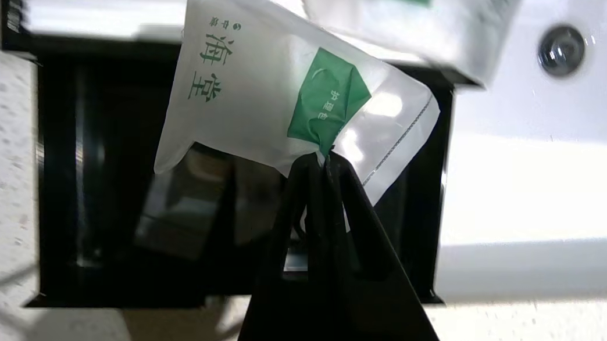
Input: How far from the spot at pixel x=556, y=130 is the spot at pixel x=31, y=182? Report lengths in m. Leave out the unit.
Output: 0.508
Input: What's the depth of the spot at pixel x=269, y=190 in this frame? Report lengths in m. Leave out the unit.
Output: 0.220
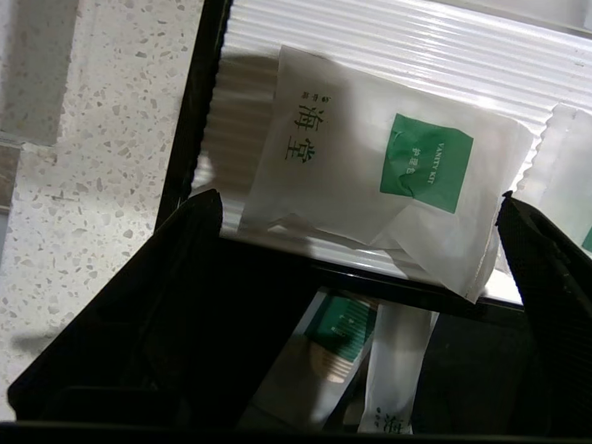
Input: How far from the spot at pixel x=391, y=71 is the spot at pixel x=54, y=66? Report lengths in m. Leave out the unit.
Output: 0.165
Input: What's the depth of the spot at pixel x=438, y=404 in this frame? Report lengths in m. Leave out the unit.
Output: 0.193
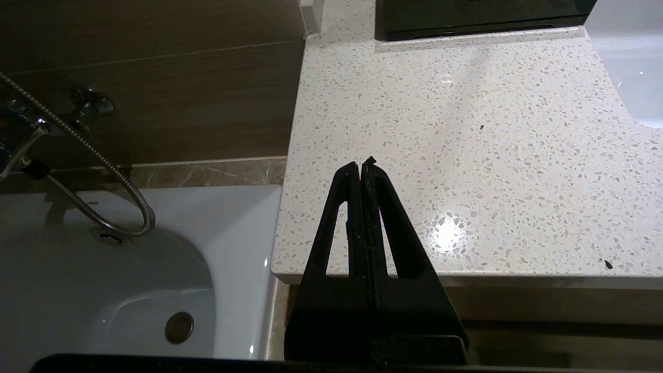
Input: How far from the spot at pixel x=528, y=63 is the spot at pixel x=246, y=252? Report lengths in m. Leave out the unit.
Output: 0.459
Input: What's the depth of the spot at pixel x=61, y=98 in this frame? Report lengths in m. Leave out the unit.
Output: 0.554
